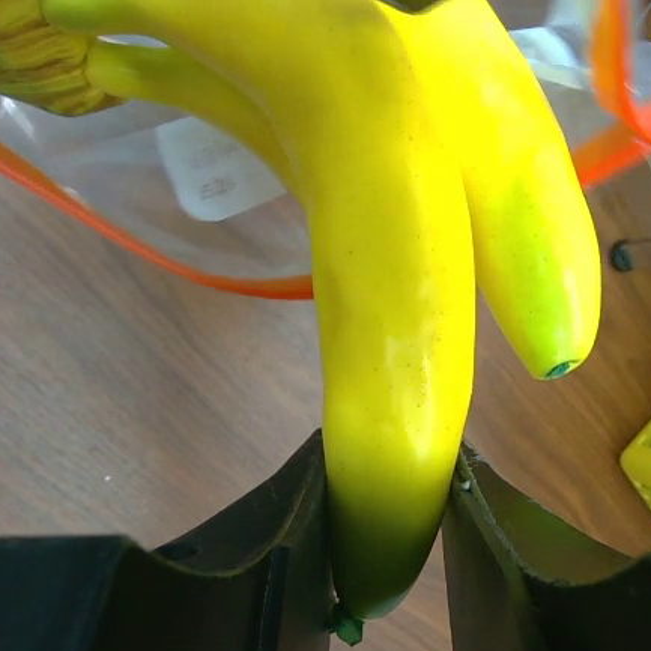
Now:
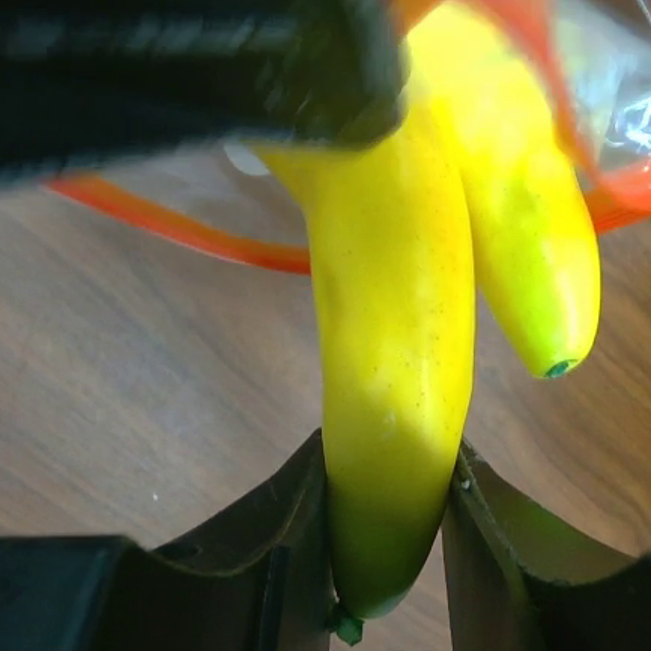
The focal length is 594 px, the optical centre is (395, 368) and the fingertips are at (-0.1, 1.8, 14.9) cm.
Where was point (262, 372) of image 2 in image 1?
[226, 356]
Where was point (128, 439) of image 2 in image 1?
[84, 416]
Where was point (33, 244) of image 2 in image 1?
[2, 208]
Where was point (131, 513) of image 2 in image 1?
[81, 494]
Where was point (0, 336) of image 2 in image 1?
out of view
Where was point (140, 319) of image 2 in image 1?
[107, 294]
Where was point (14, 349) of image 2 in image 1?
out of view
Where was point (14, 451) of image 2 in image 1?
out of view
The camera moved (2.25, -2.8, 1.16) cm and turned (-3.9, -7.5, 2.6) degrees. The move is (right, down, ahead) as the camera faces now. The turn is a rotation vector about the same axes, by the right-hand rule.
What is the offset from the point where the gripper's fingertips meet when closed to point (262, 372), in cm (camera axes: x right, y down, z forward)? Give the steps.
Match in image 1: (226, 356)
Lens distortion: small
With the camera's turn undone = (226, 356) rotated by (3.9, 7.5, -2.6) degrees = (306, 322)
Shift in y = 322 - 372 = -50 px
Pixels from centre = 322 - 368 = -46 px
Depth = (focal length * move down - pixels from centre * move ahead) / shift = (594 * (-2.8) - (-46) * 1.16) / (-50) = (-1663.2 - (-53.36)) / (-50) = -1609.84 / (-50) = 32.2 cm
Right of the camera = (x - centre x) * depth / focal length = (262 - 395) * 32.2 / 594 = -7.2 cm
Down from the camera = (y - centre y) * depth / focal length = (372 - 368) * 32.2 / 594 = 0.2 cm
Offset = (right, down, depth) - fingertips = (-7.2, 0.2, 32.2) - (-0.1, 1.8, 14.9) = (-7.1, -1.6, 17.3) cm
Is that point where the fingertips would close? no
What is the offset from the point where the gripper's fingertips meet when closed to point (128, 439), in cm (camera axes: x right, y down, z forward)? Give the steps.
Match in image 1: (84, 416)
Lens distortion: small
With the camera's turn undone = (84, 416) rotated by (3.9, 7.5, -2.6) degrees = (180, 385)
Shift in y = 385 - 439 = -54 px
Pixels from centre = 385 - 368 = 17 px
Depth = (focal length * move down - pixels from centre * move ahead) / shift = (594 * (-2.8) - 17 * 1.16) / (-54) = (-1663.2 - 19.72) / (-54) = -1682.92 / (-54) = 31.2 cm
Right of the camera = (x - centre x) * depth / focal length = (128 - 395) * 31.2 / 594 = -14.0 cm
Down from the camera = (y - centre y) * depth / focal length = (439 - 368) * 31.2 / 594 = 3.7 cm
Offset = (right, down, depth) - fingertips = (-14.0, 3.7, 31.2) - (-0.1, 1.8, 14.9) = (-13.9, 1.9, 16.3) cm
Is that point where the fingertips would close? no
